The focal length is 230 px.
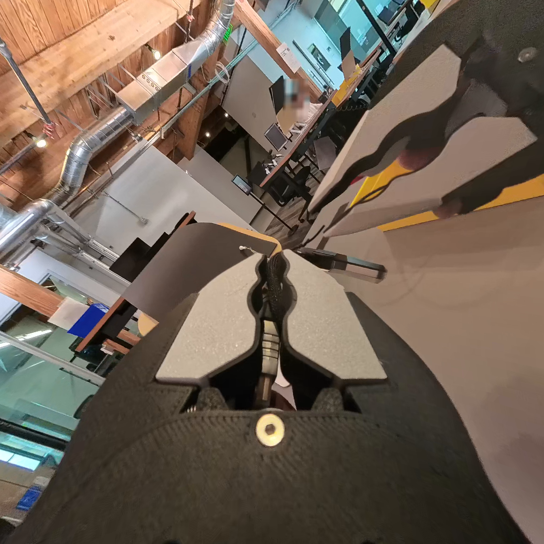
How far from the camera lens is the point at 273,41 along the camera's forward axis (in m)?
3.647

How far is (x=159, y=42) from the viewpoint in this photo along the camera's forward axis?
3.700 m

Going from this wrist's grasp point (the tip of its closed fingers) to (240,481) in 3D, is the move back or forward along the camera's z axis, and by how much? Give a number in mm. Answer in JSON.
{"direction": "back", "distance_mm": 101}

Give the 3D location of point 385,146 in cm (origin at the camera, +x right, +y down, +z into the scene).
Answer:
(6.6, -7.3, 13.3)

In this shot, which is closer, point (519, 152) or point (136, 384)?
point (136, 384)

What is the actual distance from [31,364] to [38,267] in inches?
70.16

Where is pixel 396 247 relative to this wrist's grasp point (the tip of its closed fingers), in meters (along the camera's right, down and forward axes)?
(0.257, -0.040, 0.330)

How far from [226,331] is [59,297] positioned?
3043 millimetres

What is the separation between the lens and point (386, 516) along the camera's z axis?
0.126 ft

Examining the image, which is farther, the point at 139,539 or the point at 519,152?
the point at 519,152

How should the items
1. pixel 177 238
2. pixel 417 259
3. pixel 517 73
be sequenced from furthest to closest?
pixel 177 238 > pixel 417 259 > pixel 517 73

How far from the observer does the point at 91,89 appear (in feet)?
9.983

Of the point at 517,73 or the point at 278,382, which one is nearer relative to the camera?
the point at 517,73

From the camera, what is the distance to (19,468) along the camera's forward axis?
252.8cm

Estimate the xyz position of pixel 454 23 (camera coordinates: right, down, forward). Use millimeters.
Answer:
(89, -121, 111)

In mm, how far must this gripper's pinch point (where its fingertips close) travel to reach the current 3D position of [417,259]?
375

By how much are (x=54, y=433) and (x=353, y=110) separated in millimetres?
6734

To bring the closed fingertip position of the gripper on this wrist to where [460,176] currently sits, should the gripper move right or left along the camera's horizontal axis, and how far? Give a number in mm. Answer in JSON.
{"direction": "right", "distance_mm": 93}

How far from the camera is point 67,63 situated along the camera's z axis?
8.175ft

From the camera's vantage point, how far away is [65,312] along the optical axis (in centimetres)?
142.5

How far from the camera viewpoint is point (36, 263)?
3186 millimetres

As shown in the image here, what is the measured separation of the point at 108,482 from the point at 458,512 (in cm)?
6.2

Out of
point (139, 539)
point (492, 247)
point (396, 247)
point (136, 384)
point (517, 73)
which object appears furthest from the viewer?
point (396, 247)

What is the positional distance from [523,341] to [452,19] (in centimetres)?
28.8

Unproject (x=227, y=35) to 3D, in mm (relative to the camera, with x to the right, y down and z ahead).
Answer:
(-815, -4320, 4170)

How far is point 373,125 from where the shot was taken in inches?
5.04

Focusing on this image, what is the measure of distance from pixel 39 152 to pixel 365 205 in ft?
15.669
